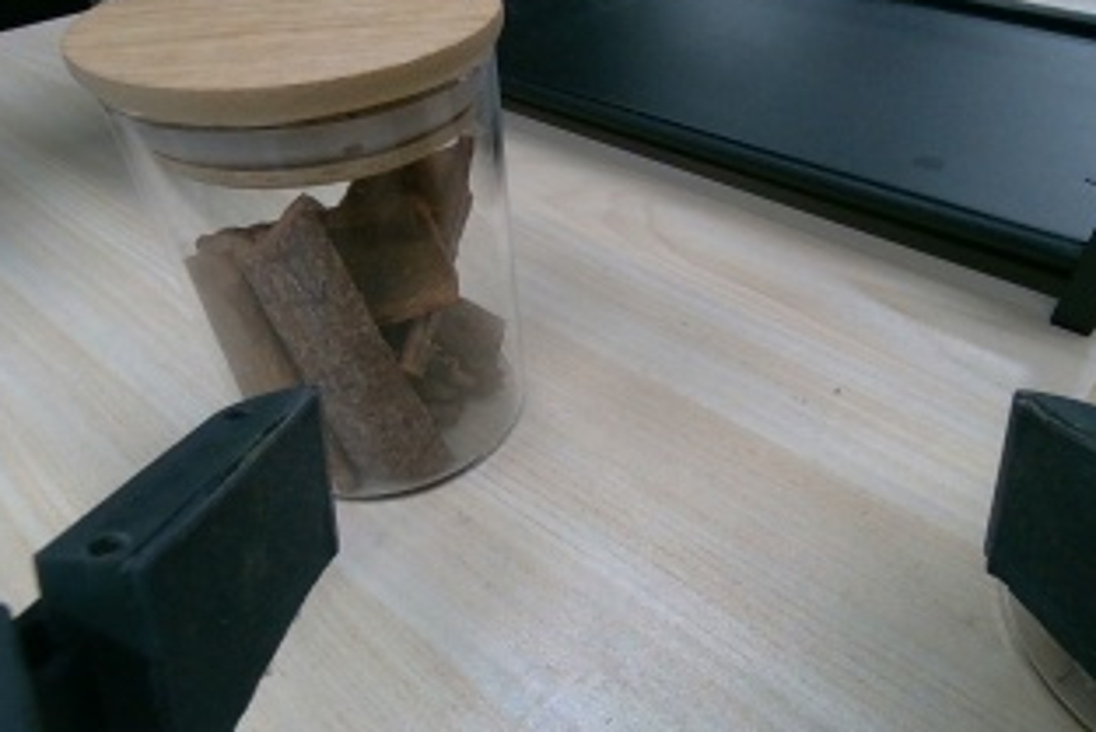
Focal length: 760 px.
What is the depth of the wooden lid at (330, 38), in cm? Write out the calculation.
Actual size ≈ 6.1 cm
Edges: (68, 62), (497, 23)
Size in the image = √((497 - 68)² + (62 - 23)²) = 431 px
Depth = focal length · actual size / size in the image = 760 · 6.1 / 431 = 10.8 cm
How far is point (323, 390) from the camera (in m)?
0.138
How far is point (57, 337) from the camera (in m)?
0.200
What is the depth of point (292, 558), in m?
0.083
